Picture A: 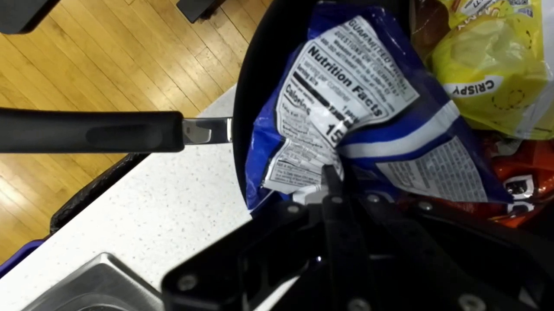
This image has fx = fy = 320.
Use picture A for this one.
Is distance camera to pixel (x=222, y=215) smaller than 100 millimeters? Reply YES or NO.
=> NO
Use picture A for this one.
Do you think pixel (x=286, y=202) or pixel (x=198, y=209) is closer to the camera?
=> pixel (x=286, y=202)
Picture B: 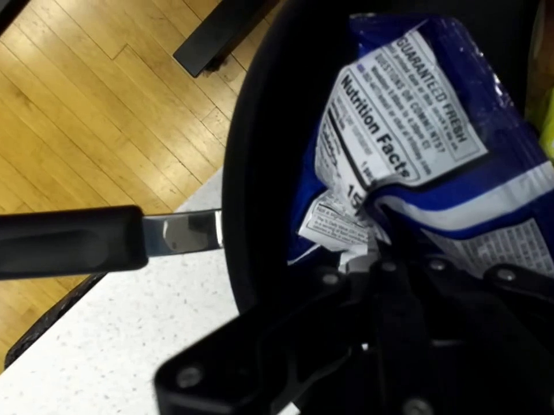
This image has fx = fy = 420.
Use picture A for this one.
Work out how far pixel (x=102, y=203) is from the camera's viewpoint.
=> around 295 millimeters
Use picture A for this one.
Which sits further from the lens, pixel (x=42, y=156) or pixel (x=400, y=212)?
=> pixel (x=42, y=156)
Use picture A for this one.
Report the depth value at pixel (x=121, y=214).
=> around 299 millimeters
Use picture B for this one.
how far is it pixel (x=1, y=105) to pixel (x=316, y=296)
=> around 1308 millimeters
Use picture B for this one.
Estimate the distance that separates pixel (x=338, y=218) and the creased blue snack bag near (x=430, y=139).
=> around 44 millimeters
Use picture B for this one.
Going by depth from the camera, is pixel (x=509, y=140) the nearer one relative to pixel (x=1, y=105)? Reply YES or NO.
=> YES
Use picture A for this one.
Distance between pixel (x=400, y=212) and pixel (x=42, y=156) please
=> around 1496 millimeters
